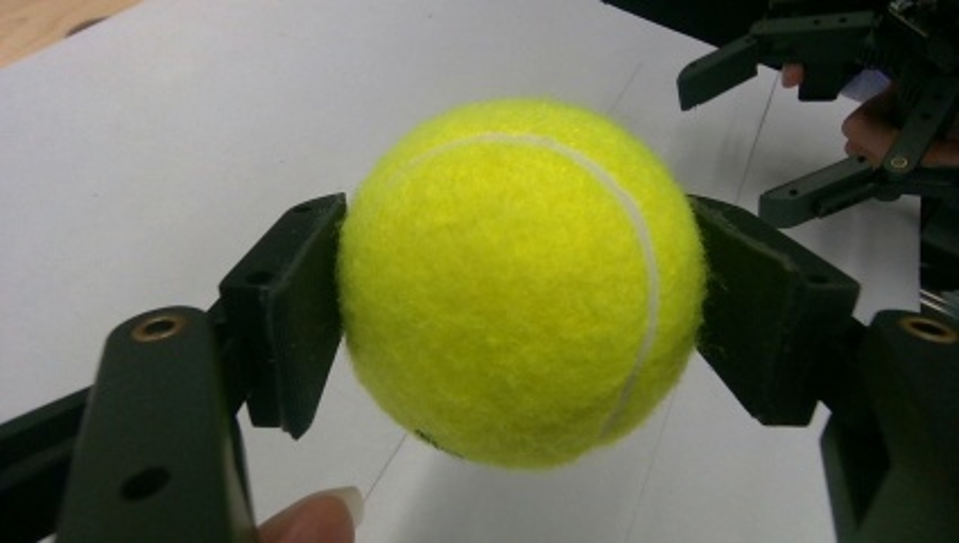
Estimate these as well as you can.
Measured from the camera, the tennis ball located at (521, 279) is 0.075 metres away.
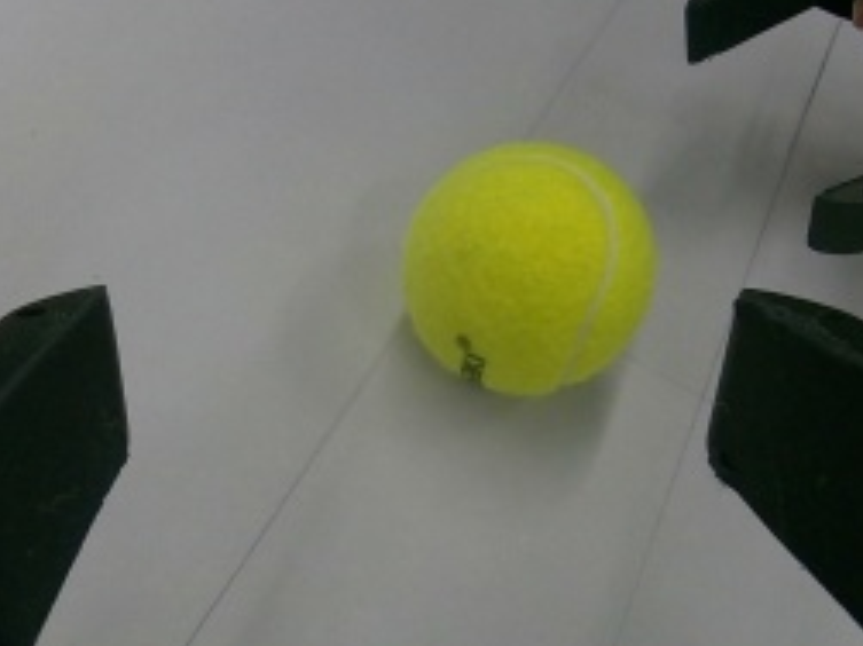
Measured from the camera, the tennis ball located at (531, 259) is 0.173 metres away.
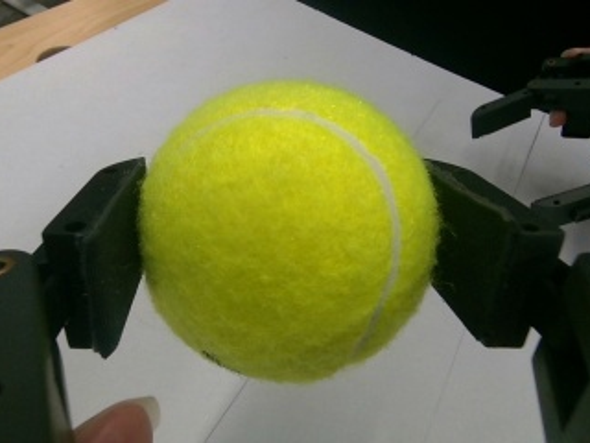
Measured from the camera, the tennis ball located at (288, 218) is 0.074 metres away.
